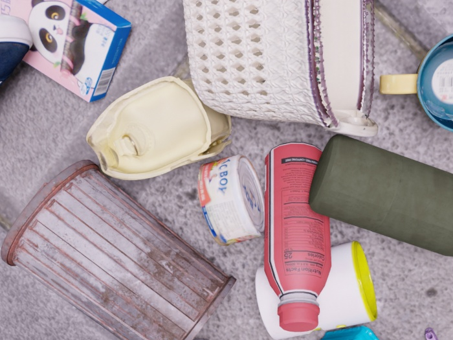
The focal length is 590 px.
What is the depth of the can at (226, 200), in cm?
59.2
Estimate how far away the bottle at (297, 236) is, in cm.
55.5
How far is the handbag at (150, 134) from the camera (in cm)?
56.9
